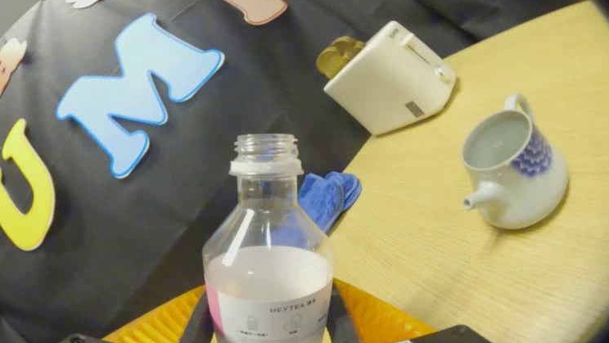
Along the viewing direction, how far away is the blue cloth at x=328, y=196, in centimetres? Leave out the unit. 48.5
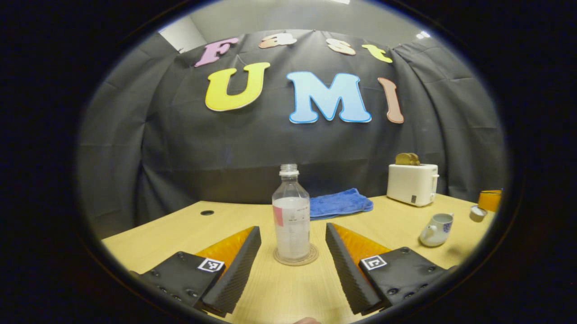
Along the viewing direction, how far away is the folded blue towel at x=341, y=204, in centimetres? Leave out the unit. 48.5
